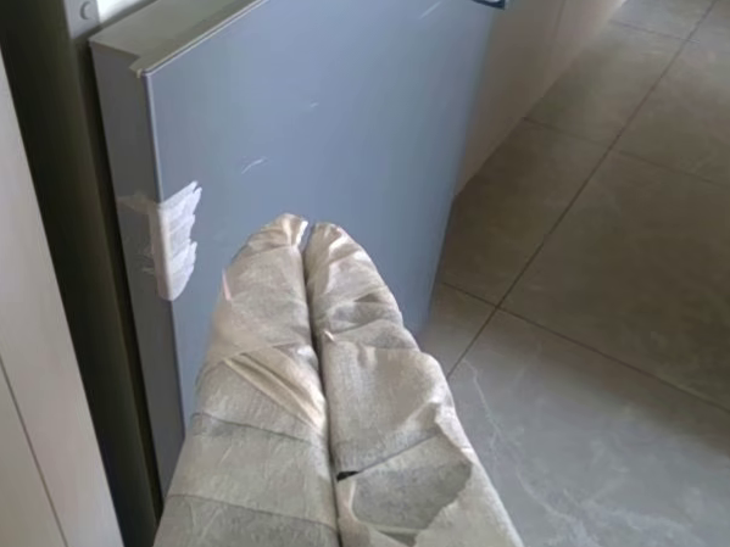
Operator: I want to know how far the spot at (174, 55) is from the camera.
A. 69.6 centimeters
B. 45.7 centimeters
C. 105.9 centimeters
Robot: B
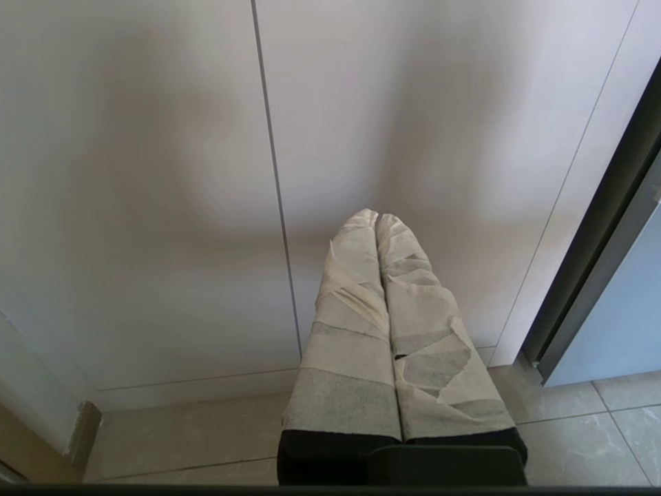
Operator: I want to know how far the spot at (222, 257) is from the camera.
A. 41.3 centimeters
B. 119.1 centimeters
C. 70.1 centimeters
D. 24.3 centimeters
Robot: C
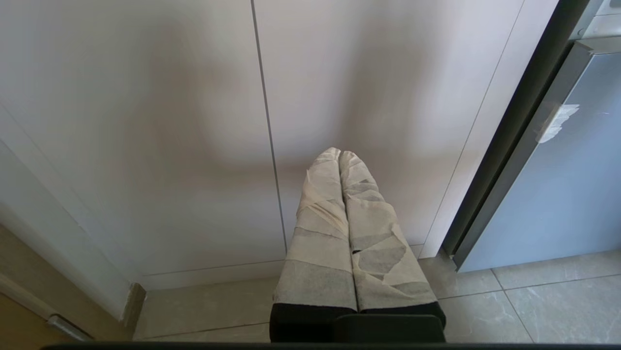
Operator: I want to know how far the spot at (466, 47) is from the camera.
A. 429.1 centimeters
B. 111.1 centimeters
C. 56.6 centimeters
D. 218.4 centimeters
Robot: C
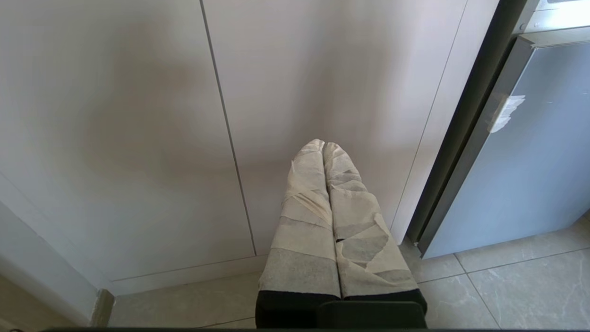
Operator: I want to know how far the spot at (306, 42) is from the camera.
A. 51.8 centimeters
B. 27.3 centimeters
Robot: A
